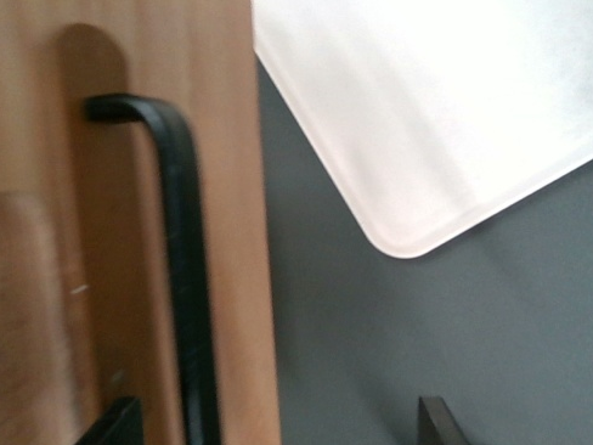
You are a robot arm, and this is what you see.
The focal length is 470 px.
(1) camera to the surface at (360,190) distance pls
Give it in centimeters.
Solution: Its depth is about 38.7 cm.
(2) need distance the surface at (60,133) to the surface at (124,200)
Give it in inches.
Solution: Roughly 1.2 in in a straight line.
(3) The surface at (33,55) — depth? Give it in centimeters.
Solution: 13.4 cm from the camera.
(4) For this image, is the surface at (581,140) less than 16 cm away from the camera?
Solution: nope
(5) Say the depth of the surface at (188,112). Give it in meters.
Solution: It's roughly 0.197 m from the lens.
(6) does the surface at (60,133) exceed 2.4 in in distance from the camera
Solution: yep
